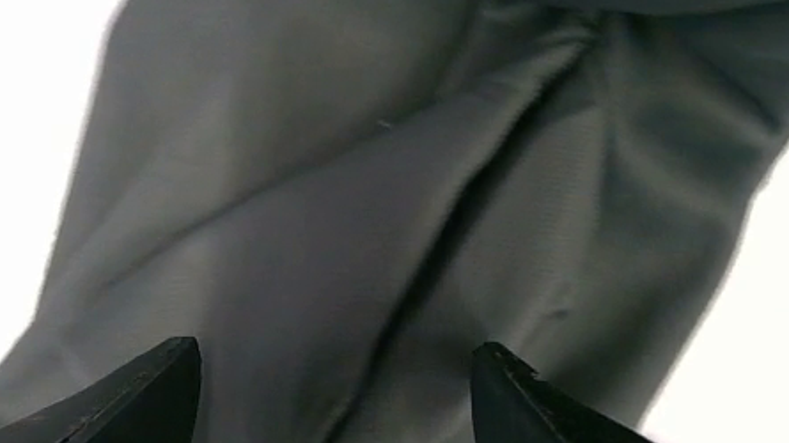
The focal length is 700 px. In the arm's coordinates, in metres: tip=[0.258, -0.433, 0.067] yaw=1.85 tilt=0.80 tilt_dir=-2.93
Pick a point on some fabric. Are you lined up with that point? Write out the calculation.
Fabric: pixel (440, 98)
Spot straight below the gripper: (330, 353)
Gap right in the picture ≈ 0.025 m
Gap up in the picture ≈ 0.056 m
Picture right, in the arm's axes = (cos(yaw), sin(yaw)) = (cos(1.85), sin(1.85)) = (-0.276, 0.961)
Picture up, in the arm's axes = (-sin(yaw), cos(yaw)) = (-0.961, -0.276)
Move = gap right * picture right + gap up * picture up = 0.025 * (-0.276, 0.961) + 0.056 * (-0.961, -0.276) = (-0.061, 0.009) m
Goal = tip + move = (0.258, -0.433) + (-0.061, 0.009) = (0.197, -0.424) m
Length of the move = sqrt((-0.061)^2 + 0.009^2) = 0.062 m
Lined up (within 0.02 m)? 0.062 >= 0.02, so no
